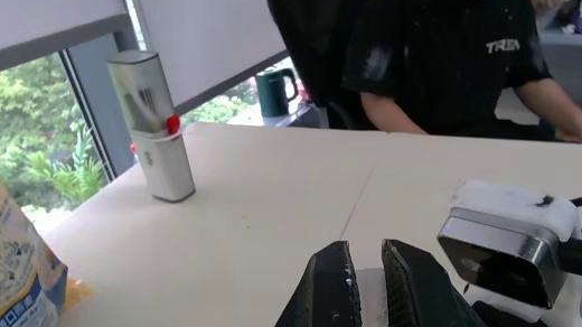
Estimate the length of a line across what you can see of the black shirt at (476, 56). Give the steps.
Actual size: about 43.3 cm
Edge pixels: (360, 19), (545, 78)
Apparent size = sqrt((545 - 360)^2 + (78 - 19)^2) = 194 px
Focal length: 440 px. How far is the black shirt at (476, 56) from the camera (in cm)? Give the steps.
Distance from the camera = focal length * actual size / apparent size = 440 * 43.3 / 194 = 98.2 cm
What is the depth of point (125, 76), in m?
0.495
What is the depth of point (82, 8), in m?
0.833
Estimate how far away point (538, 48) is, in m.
0.957
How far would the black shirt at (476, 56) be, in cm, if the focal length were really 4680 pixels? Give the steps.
Distance from the camera = focal length * actual size / apparent size = 4680 * 43.3 / 194 = 1044.6 cm
